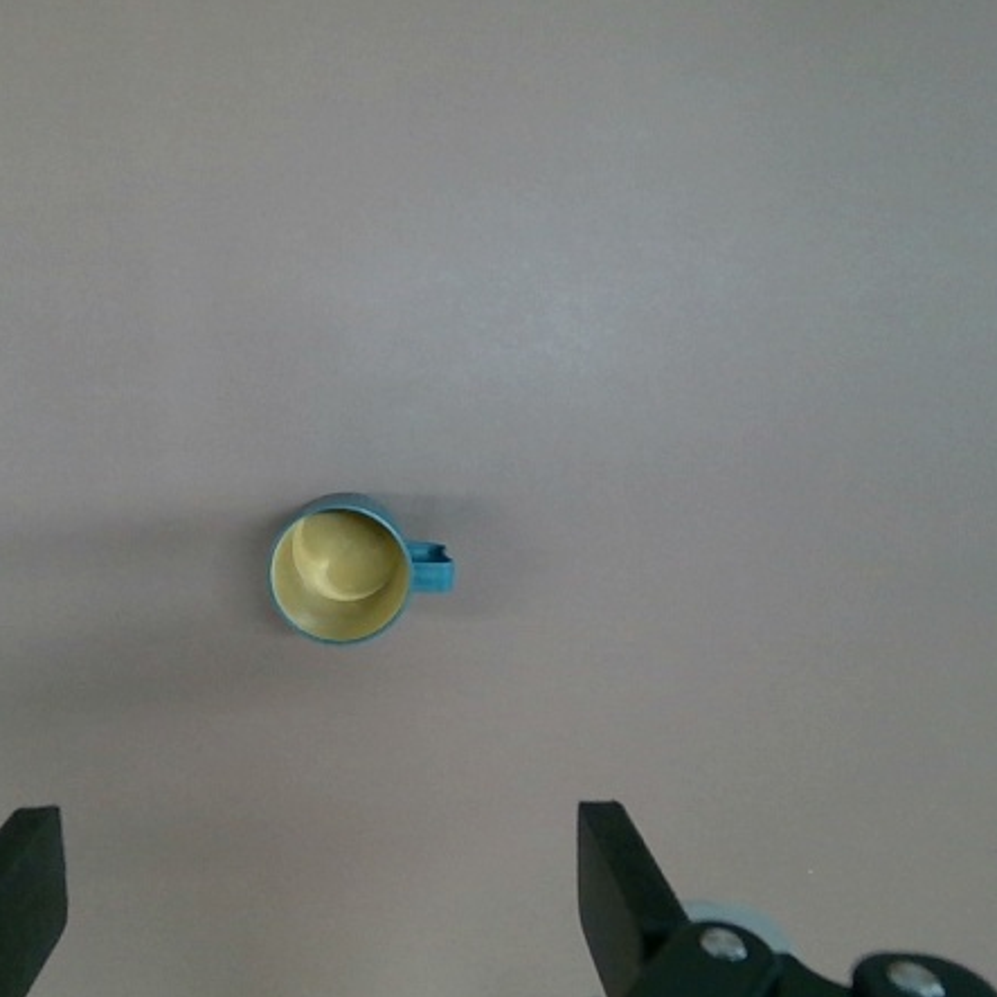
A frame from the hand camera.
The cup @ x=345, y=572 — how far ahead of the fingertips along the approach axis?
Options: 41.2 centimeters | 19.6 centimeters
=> 41.2 centimeters
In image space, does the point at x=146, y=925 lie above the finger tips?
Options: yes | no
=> no
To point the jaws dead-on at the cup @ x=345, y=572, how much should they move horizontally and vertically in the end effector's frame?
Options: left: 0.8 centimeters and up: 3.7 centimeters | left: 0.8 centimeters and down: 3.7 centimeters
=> left: 0.8 centimeters and down: 3.7 centimeters
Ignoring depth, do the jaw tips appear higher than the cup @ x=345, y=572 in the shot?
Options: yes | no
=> no
